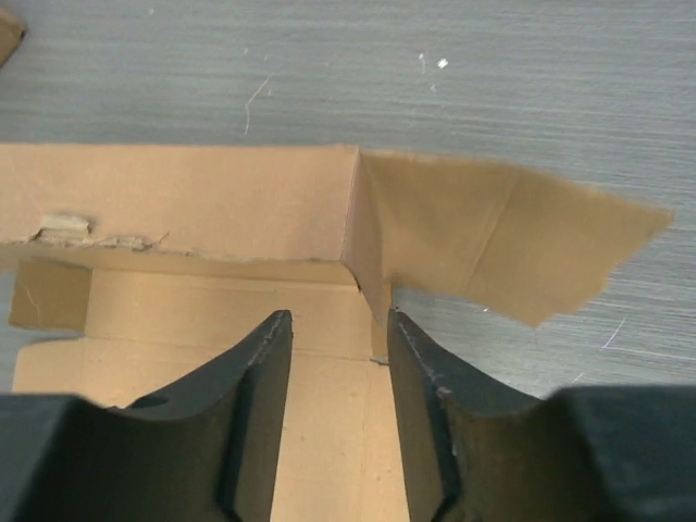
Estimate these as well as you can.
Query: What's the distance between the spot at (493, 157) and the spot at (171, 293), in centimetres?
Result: 29.5 cm
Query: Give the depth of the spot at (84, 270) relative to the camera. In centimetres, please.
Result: 37.1 cm
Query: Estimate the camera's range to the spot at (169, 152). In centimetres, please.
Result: 19.7 cm
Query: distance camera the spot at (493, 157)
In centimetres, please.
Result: 35.0 cm
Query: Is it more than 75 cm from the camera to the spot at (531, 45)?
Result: No
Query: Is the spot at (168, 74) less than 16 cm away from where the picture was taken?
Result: No
